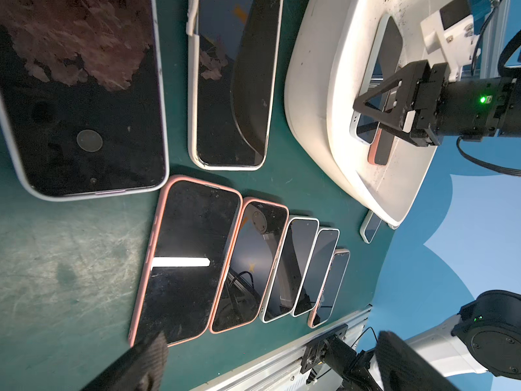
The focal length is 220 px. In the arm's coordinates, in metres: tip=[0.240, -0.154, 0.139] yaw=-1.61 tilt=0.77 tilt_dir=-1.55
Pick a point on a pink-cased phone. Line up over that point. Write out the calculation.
Pink-cased phone: pixel (175, 178)
Where the gripper would land: (166, 232)
Gap right in the picture ≈ 0.012 m
Gap up in the picture ≈ 0.040 m
Picture right, in the arm's axes = (cos(yaw), sin(yaw)) = (cos(-1.61), sin(-1.61)) = (-0.039, -0.999)
Picture up, in the arm's axes = (-sin(yaw), cos(yaw)) = (0.999, -0.039)
Move = gap right × picture right + gap up × picture up = 0.012 × (-0.039, -0.999) + 0.040 × (0.999, -0.039) = (0.039, -0.014) m
Target = tip + move = (0.240, -0.154) + (0.039, -0.014) = (0.279, -0.168) m
Length of the move = √(0.039² + (-0.014)²) = 0.041 m
Lined up before the move (within 0.02 m)? 0.041 ≥ 0.02, so no
